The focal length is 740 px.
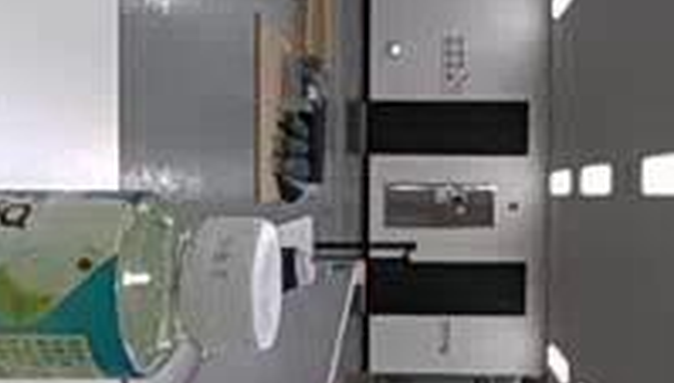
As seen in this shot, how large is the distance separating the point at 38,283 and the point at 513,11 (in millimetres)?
8333

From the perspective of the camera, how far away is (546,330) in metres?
8.09

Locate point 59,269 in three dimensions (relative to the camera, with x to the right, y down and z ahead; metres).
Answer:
(-0.075, 0.022, 0.210)

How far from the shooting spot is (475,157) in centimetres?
780.1

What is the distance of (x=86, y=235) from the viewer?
0.21 m

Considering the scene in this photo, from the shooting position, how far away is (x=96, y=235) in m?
0.21

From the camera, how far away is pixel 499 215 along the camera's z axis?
7.93 meters

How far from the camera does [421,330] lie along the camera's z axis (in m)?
7.77

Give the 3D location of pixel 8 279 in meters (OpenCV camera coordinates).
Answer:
(-0.088, 0.024, 0.210)

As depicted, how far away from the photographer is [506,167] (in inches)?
310.95

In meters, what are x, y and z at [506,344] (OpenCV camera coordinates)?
(1.906, 1.714, 7.997)

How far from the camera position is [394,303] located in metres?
7.69

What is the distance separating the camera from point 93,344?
21.2cm
